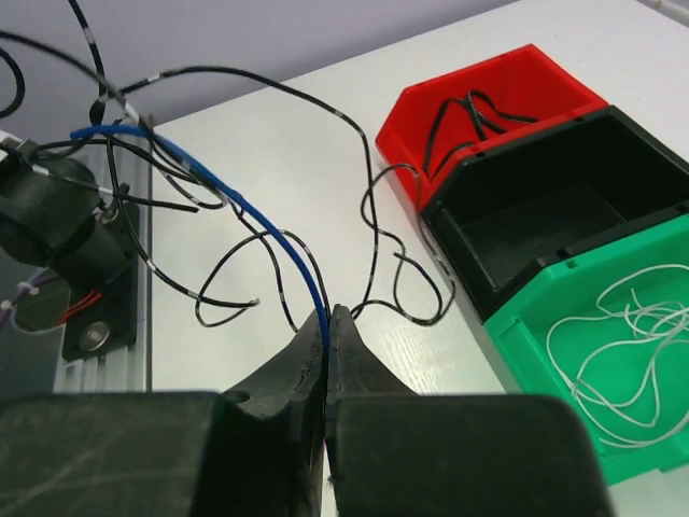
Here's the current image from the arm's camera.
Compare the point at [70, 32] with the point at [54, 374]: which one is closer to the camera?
The point at [54, 374]

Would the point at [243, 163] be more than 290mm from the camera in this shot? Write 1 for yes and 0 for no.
1

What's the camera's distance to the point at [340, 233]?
427mm

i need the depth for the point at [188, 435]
32mm

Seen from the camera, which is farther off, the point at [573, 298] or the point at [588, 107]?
The point at [588, 107]

